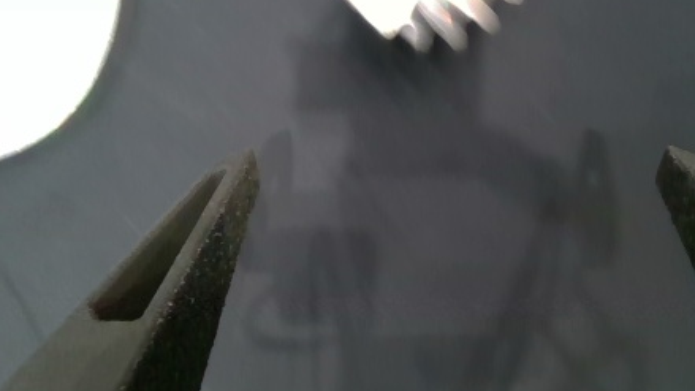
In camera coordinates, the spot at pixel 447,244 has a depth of 18.5 cm.
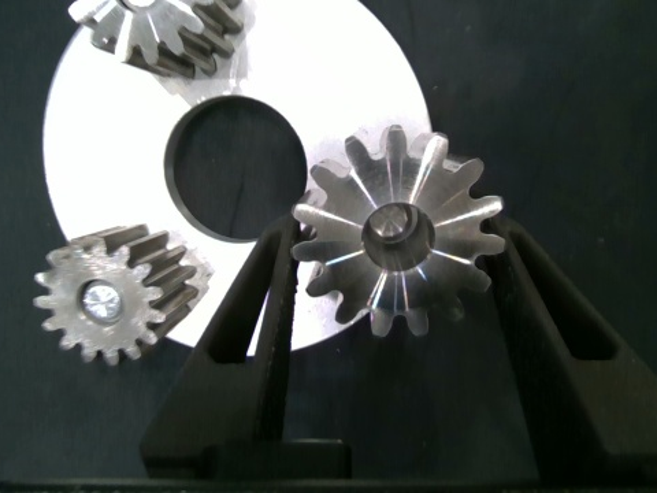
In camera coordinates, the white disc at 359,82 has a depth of 14.5 cm.
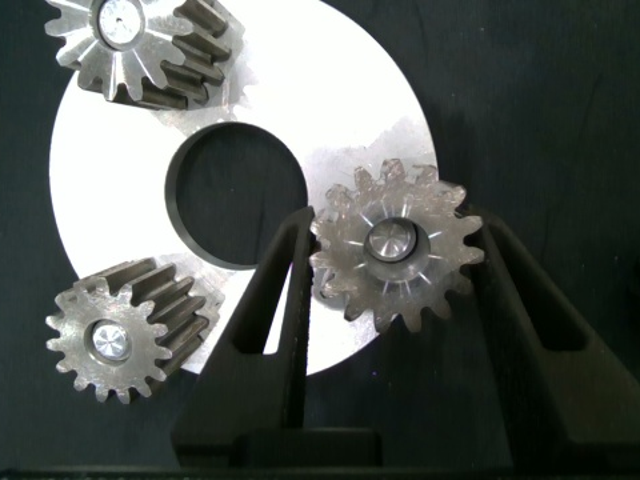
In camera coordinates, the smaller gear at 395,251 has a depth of 10.7 cm.
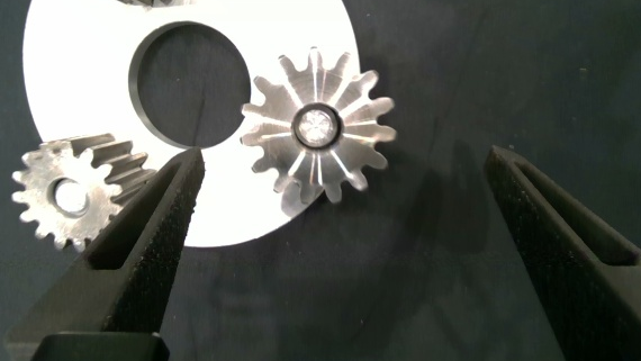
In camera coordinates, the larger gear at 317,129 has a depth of 11.1 cm.
